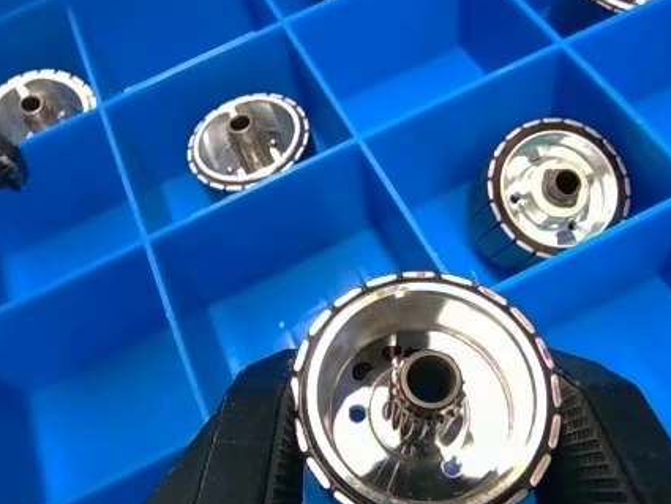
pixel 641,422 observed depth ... 3 in
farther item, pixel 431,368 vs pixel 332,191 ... Pixel 332,191
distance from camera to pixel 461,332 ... 4 in
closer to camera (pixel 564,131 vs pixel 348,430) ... Pixel 348,430
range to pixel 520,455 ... 3 in
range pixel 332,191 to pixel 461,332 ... 3 in
